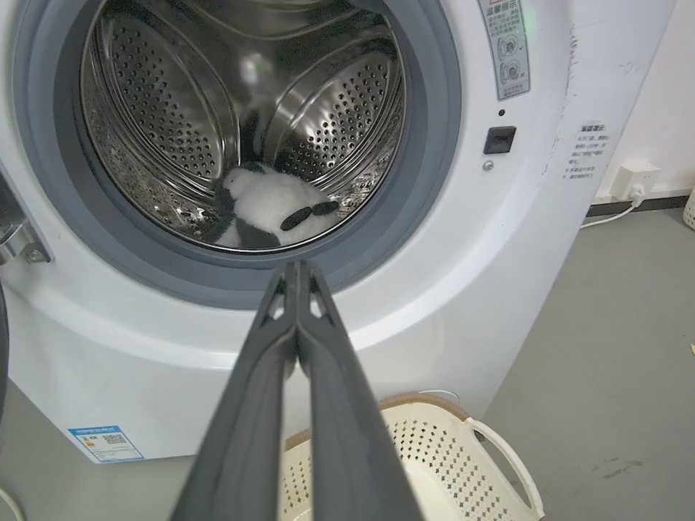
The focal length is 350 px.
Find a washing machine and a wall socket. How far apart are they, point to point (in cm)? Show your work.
Washing machine: at (75, 109), depth ≈ 28.4 cm
Wall socket: at (635, 172), depth ≈ 88.9 cm
Offset in the image plane ≈ 107.7 cm
Depth offset = 88.9 − 28.4 = 60.5 cm
Distance = √(offset in the image plane² + depth offset²) = √(107.7² + 60.5²) = 123.5 cm
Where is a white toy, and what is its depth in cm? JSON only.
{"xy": [284, 212], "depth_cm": 50.1}
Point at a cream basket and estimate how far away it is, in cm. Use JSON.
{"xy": [462, 487], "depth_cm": 46.0}
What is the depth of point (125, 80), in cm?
57.3
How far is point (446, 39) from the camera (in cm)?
23.8
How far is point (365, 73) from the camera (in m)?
0.623
